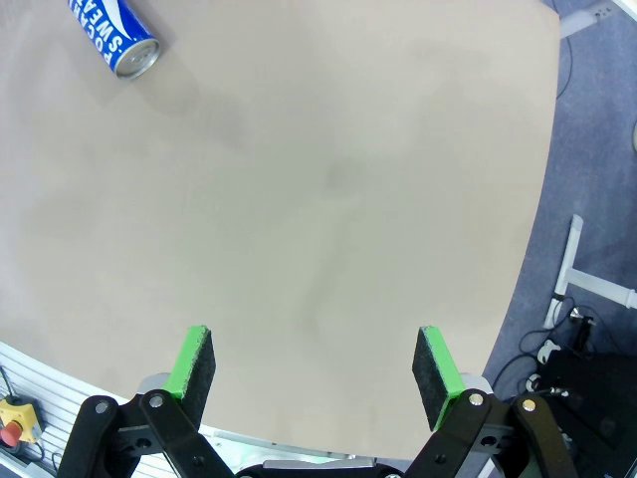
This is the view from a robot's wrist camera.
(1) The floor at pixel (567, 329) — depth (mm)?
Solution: 1326mm
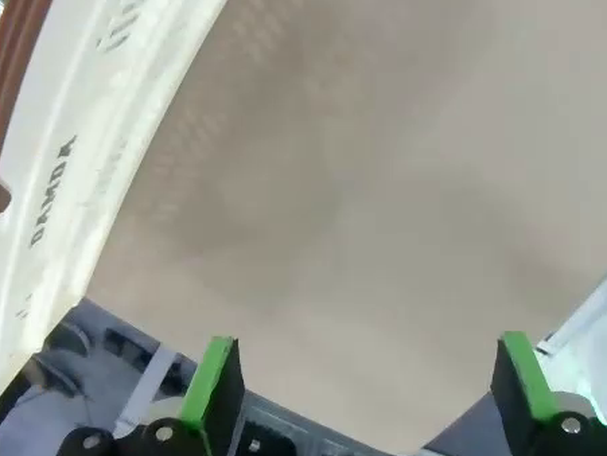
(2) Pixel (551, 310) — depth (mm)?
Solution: 367mm
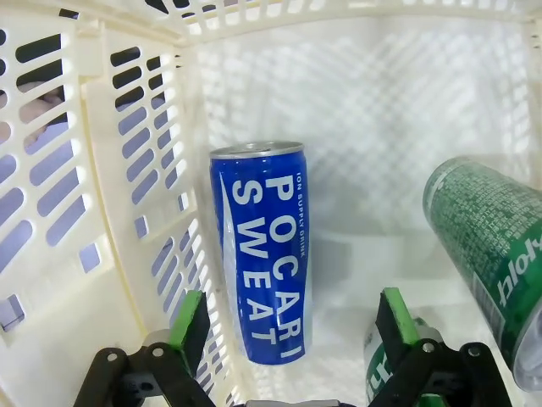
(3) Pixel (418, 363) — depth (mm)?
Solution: 80mm
